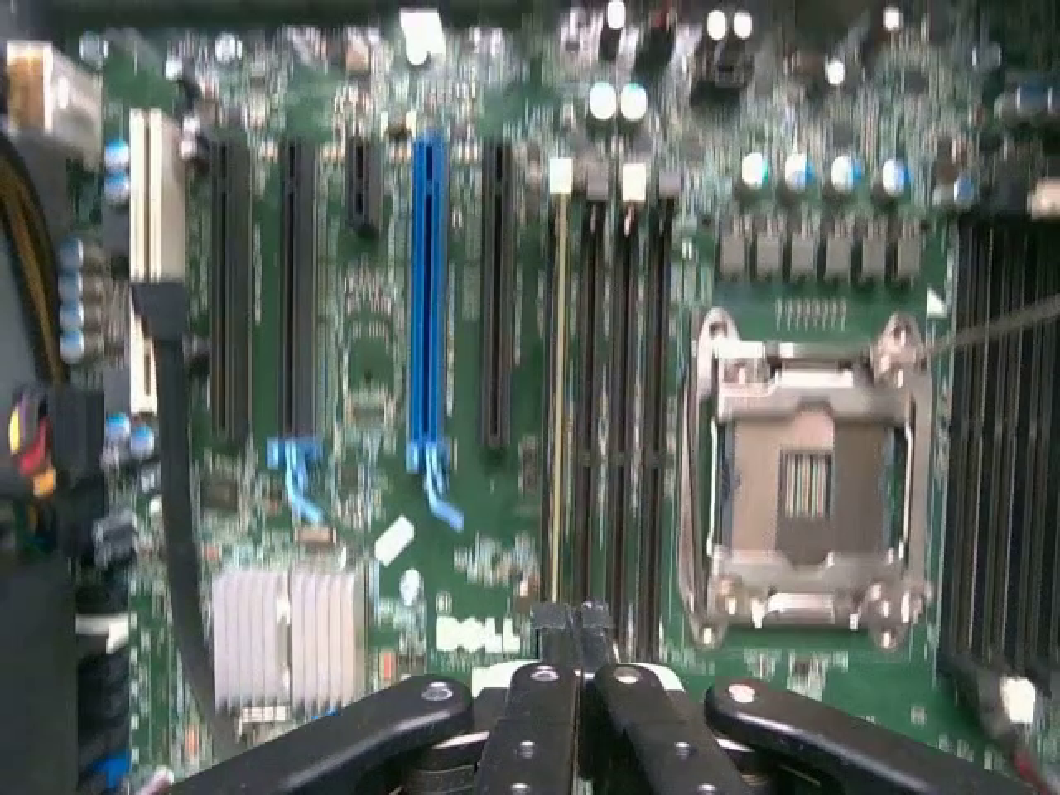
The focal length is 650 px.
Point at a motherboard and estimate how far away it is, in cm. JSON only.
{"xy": [572, 298], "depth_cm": 19.9}
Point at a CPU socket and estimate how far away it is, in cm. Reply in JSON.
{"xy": [804, 484], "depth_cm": 19.9}
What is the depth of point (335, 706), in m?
0.200
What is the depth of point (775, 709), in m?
0.093
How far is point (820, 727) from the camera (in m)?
0.089
